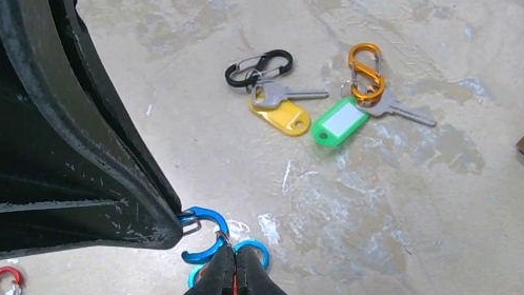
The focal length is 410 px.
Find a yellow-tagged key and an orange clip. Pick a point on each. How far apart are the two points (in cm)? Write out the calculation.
Yellow-tagged key: at (290, 119), depth ≈ 28.2 cm
Orange clip: at (356, 66), depth ≈ 28.8 cm
Offset in the image plane ≈ 6.1 cm
Depth offset = 28.8 - 28.2 = 0.6 cm
Distance = √(offset in the image plane² + depth offset²) = √(6.1² + 0.6²) = 6.1 cm
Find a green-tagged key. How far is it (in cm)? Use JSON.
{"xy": [342, 119], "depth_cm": 27.3}
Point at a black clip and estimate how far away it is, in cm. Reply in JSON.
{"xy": [258, 72], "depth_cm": 29.1}
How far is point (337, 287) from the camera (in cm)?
24.1
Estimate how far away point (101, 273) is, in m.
0.263
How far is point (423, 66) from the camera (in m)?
0.286
